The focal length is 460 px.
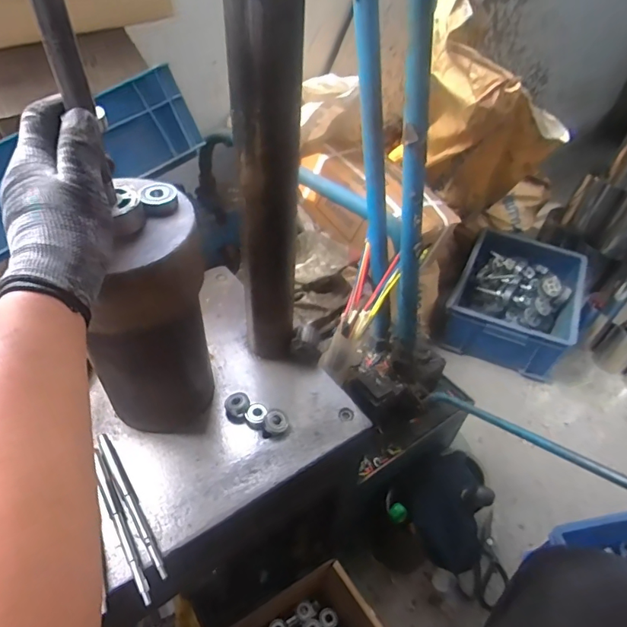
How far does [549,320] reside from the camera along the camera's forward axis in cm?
126.0

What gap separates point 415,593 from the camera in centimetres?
79.9

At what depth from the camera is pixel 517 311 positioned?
1245 millimetres

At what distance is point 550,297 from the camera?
1263 millimetres

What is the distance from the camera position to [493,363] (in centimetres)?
119.8

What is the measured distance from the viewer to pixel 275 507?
2.202 ft

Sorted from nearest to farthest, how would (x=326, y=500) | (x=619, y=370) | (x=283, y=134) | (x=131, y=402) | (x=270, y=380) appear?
(x=283, y=134) < (x=131, y=402) < (x=270, y=380) < (x=326, y=500) < (x=619, y=370)

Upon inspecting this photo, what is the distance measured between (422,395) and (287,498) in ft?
0.879

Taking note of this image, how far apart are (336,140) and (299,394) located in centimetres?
72.1

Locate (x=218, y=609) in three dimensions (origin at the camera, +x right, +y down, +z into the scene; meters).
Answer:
(-0.159, 0.490, 0.696)

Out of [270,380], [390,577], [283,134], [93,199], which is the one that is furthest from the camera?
[390,577]

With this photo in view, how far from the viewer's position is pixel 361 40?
1.705ft

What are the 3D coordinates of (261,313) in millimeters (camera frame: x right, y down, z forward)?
(-68, 3, 584)

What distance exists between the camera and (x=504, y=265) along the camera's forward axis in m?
1.266

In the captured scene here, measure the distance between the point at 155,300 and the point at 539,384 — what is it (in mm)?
1046

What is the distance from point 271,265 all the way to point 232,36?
22.5 centimetres

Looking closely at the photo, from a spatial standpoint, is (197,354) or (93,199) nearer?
(93,199)

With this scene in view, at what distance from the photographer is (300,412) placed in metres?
0.572

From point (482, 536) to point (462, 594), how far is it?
0.418 feet

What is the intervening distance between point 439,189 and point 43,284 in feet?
3.635

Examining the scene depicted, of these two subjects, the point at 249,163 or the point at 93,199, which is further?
the point at 249,163

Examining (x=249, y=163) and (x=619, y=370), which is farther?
(x=619, y=370)

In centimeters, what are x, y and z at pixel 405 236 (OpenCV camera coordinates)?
(11.2, -9.2, 58.7)
